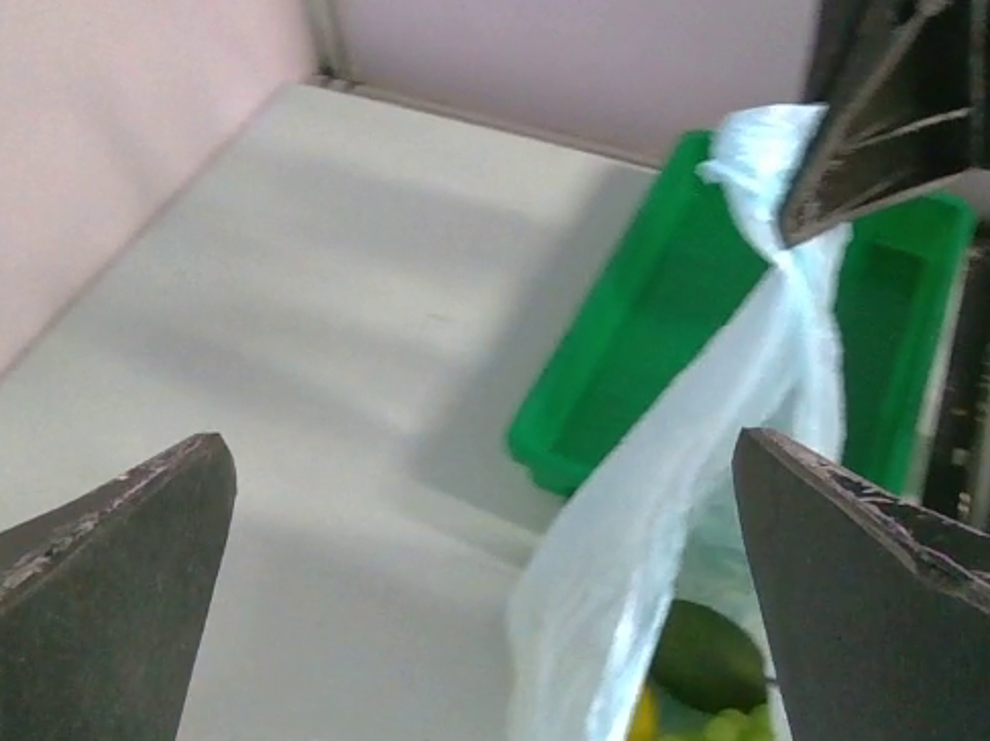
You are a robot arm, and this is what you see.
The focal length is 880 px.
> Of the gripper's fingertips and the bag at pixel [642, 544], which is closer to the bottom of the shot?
The bag at pixel [642, 544].
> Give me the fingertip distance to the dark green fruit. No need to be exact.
0.40 metres.
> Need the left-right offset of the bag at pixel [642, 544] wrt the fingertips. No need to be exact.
Right: 0.06 metres.
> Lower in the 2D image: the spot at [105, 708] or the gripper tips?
The spot at [105, 708].
